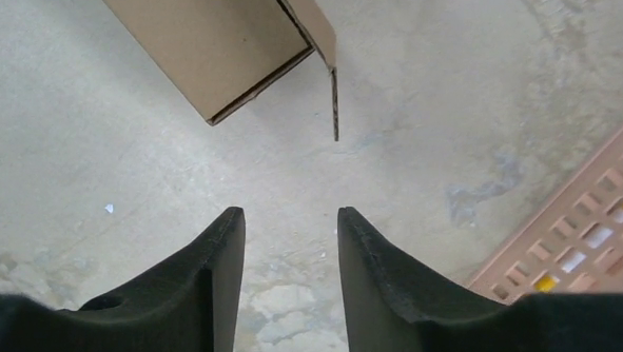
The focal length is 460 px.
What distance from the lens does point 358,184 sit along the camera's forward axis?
29.6 cm

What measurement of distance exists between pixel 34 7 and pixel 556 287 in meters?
0.34

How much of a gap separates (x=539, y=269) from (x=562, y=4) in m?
0.16

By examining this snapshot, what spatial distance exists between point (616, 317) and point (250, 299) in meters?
0.30

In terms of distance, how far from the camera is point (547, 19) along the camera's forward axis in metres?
0.28

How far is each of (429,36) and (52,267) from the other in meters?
0.27

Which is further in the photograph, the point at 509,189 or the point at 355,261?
the point at 509,189

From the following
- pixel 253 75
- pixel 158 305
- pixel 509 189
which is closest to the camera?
pixel 158 305

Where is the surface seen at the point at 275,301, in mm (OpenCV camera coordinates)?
(-25, 87, 319)

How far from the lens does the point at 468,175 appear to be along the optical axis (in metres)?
0.30

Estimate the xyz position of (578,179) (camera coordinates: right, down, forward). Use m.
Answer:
(0.178, 0.002, 0.310)

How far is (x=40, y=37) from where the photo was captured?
0.24 metres

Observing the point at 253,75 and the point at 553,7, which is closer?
the point at 253,75

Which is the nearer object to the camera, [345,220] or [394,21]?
[345,220]

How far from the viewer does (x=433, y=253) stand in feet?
1.06

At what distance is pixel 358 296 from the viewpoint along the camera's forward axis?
4.08 inches

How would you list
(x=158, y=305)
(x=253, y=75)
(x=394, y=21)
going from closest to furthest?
(x=158, y=305) → (x=253, y=75) → (x=394, y=21)

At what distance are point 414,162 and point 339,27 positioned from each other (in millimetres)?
98

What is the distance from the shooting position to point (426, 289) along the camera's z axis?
0.269 feet

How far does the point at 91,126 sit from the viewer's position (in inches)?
10.17

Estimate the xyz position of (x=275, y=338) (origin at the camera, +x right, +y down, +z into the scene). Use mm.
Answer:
(-26, 117, 330)

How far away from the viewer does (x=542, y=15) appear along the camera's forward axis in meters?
0.27

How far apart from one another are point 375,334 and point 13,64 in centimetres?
25.1
